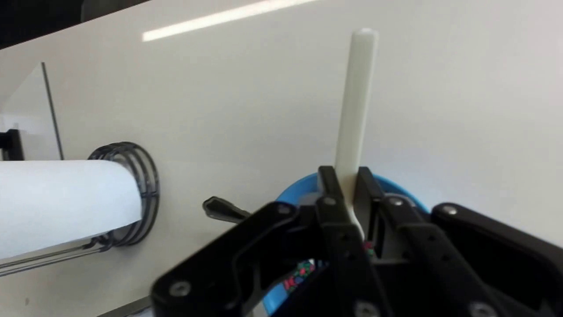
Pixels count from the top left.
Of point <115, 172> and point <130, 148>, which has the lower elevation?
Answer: point <130, 148>
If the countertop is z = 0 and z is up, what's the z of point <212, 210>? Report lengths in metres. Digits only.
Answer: 0.090
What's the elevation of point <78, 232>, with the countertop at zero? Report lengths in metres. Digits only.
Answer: 0.118
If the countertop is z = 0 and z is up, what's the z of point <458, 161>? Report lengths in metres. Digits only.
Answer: 0.000
